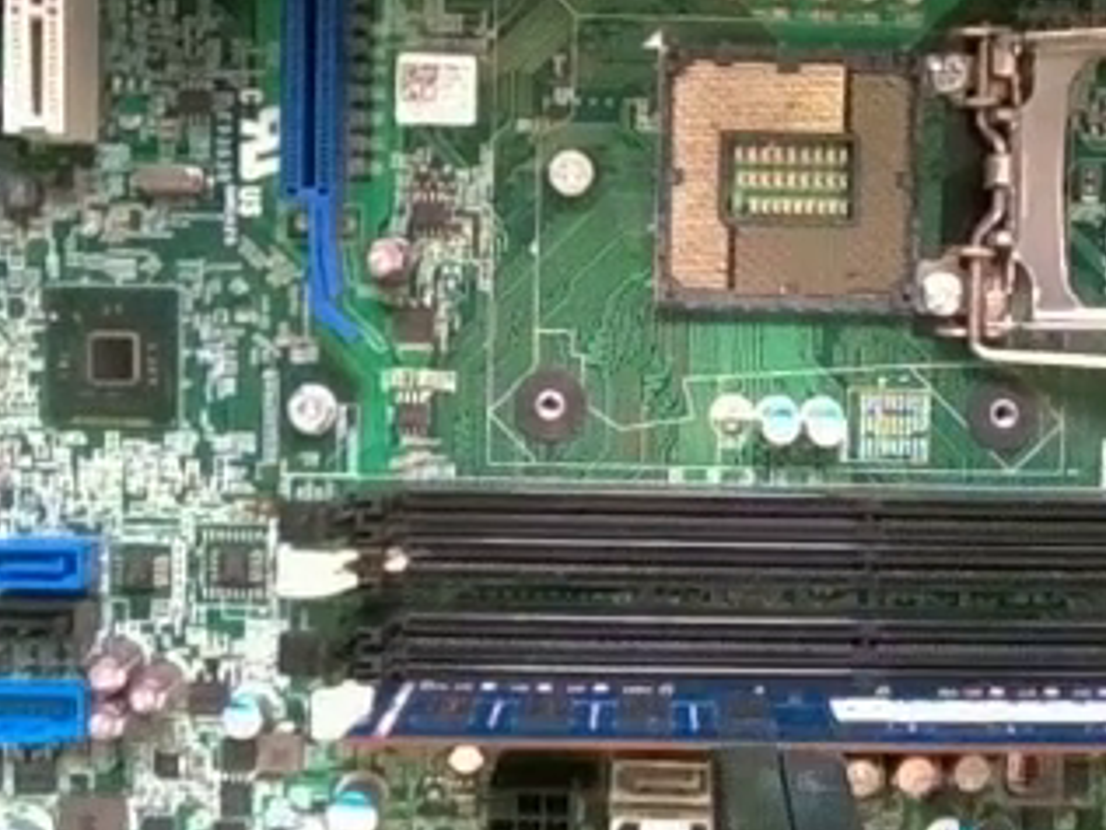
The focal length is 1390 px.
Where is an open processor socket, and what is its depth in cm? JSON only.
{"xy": [792, 176], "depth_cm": 22.7}
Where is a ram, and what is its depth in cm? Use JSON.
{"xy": [995, 705], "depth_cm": 21.8}
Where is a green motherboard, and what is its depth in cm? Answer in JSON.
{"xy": [572, 316], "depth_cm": 22.9}
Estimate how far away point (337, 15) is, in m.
0.216
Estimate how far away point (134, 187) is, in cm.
22.5
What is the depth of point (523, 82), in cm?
22.7
